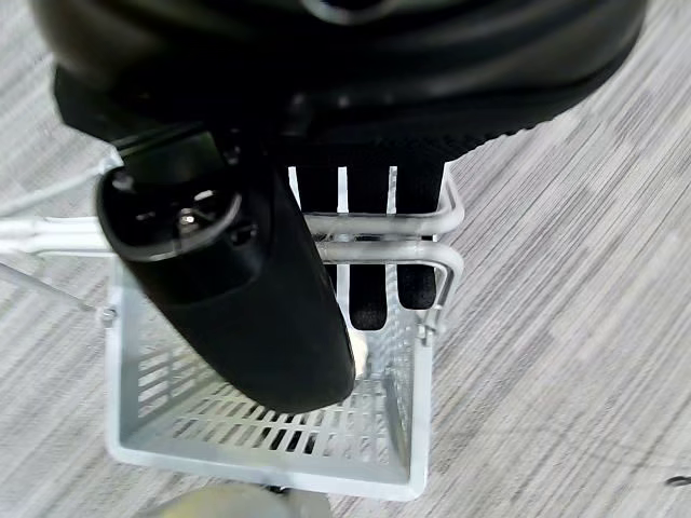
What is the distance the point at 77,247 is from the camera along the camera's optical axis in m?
0.17

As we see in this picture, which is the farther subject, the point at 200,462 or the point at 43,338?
the point at 43,338

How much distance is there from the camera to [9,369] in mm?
591

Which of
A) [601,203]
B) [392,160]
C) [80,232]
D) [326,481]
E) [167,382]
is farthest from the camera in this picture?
[601,203]

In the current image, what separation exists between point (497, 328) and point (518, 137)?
0.39 m

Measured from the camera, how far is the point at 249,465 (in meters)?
0.26

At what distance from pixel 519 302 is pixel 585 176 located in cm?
30.0

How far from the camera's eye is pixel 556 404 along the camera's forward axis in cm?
60.9

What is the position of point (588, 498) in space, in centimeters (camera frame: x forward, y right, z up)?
(58.8, 44.2, -41.6)

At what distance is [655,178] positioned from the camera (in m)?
0.67

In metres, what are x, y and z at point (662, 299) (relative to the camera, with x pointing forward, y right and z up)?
(0.639, 0.622, -0.059)

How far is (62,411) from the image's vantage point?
58.5cm

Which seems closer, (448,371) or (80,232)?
(80,232)

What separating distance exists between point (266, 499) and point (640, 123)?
0.95m

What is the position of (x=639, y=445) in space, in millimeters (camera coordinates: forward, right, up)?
(603, 548, -328)

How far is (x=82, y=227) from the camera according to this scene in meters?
0.17

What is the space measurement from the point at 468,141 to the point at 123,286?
28.6 cm

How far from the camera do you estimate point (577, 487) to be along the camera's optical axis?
1.938ft

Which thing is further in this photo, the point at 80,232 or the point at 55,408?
the point at 55,408

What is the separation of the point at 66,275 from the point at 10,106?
1.270 ft

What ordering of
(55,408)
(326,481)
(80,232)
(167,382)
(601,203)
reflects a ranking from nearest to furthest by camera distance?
(80,232)
(326,481)
(167,382)
(55,408)
(601,203)

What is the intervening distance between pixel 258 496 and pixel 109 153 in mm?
695

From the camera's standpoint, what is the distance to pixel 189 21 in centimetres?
3.9
